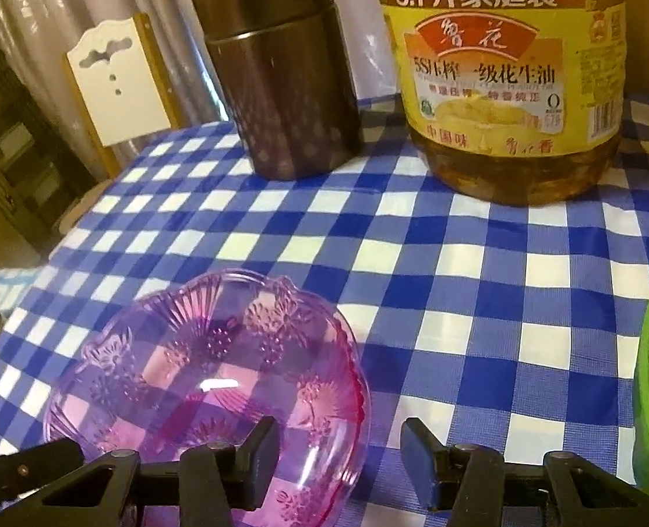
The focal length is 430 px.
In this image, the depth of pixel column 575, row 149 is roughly 244 mm.
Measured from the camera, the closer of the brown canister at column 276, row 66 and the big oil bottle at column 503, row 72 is the big oil bottle.
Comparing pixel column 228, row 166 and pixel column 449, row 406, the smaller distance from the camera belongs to pixel column 449, row 406.
